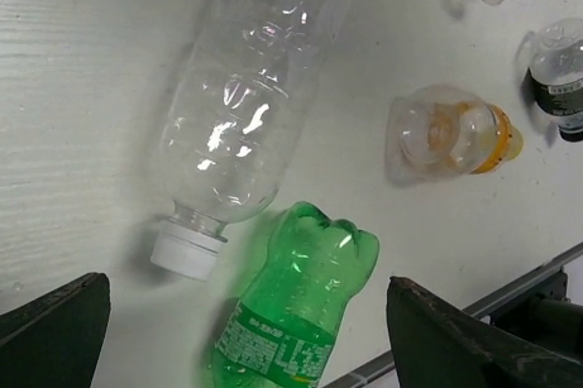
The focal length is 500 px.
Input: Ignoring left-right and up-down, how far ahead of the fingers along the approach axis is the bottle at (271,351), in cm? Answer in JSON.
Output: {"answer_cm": 3.5}
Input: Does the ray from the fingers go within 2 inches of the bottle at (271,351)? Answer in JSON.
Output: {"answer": false}
